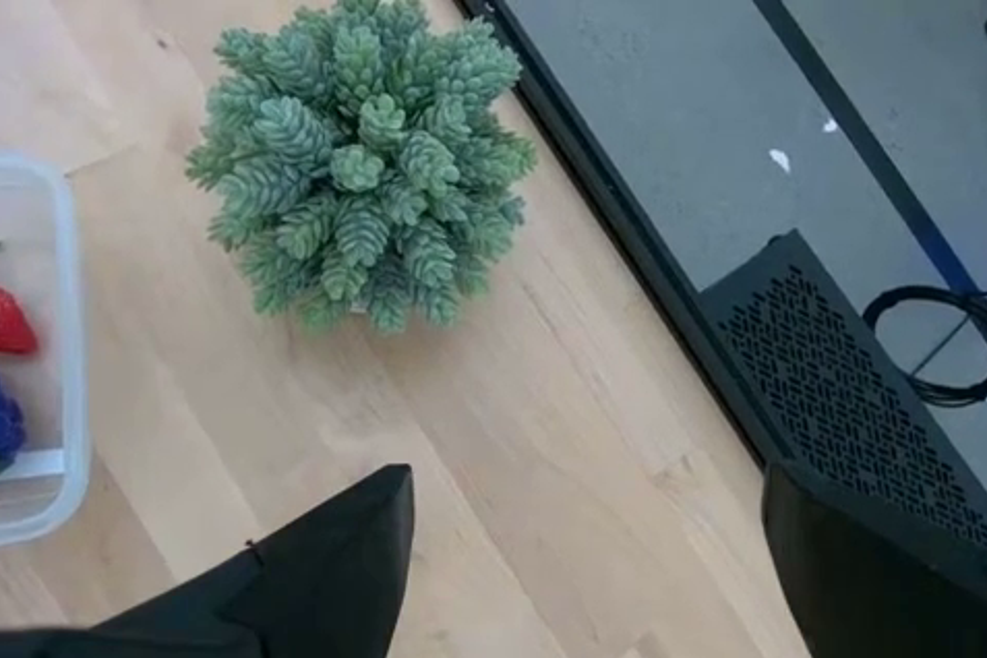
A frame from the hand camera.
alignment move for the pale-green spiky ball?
0.071 m to the left; 0.043 m up

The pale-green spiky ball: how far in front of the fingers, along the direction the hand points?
0.164 m

